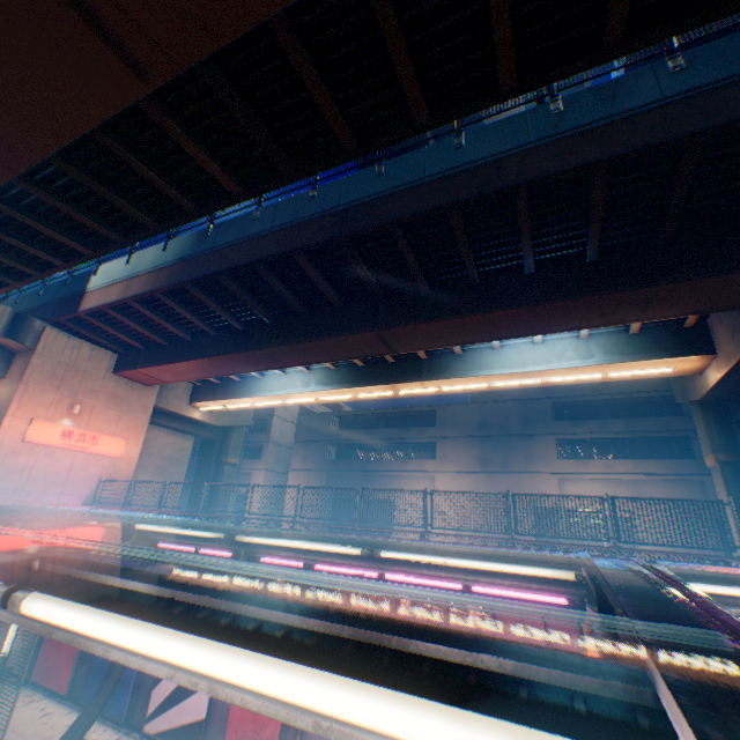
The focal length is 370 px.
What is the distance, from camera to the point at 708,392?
1488cm

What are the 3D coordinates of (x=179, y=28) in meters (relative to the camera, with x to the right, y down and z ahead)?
(-2.83, -5.08, 5.50)

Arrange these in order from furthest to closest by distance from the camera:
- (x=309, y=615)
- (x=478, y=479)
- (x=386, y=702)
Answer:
(x=478, y=479) > (x=309, y=615) > (x=386, y=702)

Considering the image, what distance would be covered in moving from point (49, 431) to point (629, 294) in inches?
954

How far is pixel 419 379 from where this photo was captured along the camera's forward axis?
60.3 feet

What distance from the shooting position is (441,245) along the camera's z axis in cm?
1171

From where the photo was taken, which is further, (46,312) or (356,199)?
(46,312)

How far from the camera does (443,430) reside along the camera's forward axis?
33344 millimetres

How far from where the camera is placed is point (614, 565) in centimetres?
207

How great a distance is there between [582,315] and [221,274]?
41.2ft

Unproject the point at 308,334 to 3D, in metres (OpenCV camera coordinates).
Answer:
(-2.55, -1.45, 15.24)

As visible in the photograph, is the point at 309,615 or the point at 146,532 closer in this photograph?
the point at 309,615

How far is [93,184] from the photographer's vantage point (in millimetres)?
10031

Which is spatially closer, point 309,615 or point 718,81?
point 309,615

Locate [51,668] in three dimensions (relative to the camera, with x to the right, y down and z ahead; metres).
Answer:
(-13.10, 12.29, 15.22)

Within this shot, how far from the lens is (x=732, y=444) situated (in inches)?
631

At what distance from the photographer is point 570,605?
8312mm

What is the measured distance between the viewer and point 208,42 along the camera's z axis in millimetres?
5641

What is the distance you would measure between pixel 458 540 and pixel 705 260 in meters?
10.2

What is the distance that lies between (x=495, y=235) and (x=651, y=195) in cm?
390

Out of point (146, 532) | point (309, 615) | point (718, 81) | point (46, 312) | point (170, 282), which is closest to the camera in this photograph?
point (309, 615)

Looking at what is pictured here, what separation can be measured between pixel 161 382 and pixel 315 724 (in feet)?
77.0

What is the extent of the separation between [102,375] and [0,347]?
13.7 feet
